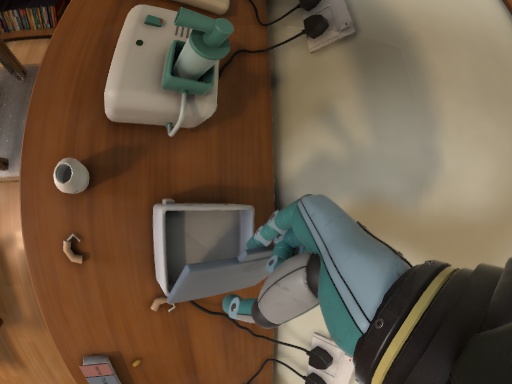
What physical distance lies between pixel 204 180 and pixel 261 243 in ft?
0.59

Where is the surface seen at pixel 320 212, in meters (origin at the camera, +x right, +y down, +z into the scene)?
(0.035, 0.011, 0.113)

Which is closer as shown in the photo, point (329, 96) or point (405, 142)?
point (405, 142)

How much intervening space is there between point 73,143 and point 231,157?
25.9 centimetres

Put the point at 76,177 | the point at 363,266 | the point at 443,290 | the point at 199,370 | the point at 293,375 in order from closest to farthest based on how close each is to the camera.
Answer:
the point at 443,290 < the point at 363,266 < the point at 76,177 < the point at 199,370 < the point at 293,375

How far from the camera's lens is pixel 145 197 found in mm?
278

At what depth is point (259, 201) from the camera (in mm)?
404

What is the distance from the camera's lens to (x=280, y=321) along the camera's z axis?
0.10m

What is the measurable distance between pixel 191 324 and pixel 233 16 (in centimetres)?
63.2

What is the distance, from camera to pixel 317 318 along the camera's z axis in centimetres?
35.8

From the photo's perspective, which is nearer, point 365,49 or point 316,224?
point 316,224

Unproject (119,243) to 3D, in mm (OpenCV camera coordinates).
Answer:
(-192, 73, 251)

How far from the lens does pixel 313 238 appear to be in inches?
4.06

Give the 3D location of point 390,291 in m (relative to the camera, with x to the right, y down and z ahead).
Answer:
(0.046, 0.034, 0.057)

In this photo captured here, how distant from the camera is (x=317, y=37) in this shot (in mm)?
326

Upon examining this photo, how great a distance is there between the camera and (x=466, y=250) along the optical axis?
0.545 ft

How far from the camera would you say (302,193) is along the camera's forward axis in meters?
0.40

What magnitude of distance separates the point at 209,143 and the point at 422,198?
13.09 inches

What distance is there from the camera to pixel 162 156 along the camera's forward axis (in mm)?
293

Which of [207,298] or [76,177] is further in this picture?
[207,298]

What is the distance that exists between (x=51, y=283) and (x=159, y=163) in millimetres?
249

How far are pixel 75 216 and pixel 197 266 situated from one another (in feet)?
0.67

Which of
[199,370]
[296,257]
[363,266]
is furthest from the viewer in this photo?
[199,370]
